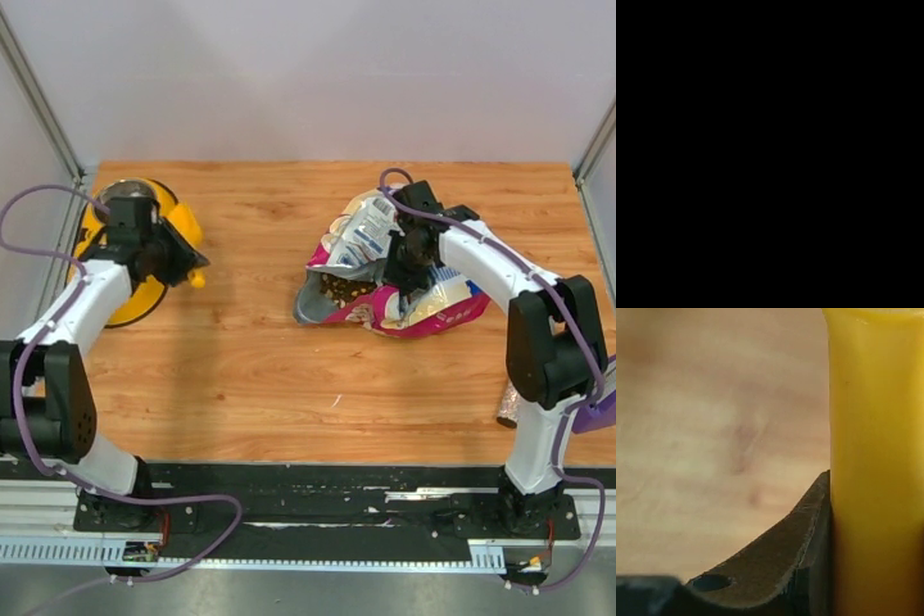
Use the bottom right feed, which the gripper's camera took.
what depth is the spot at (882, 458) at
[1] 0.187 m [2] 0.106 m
[2] 0.106 m
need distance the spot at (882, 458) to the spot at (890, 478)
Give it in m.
0.005 m
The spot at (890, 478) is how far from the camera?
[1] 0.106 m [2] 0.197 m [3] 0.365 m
[1] 0.106 m
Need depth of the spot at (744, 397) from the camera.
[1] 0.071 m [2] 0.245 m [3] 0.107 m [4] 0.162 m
[2] 0.245 m
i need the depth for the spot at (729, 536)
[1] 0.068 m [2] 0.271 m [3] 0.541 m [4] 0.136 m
[2] 0.271 m
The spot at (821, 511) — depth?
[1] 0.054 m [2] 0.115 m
[2] 0.115 m
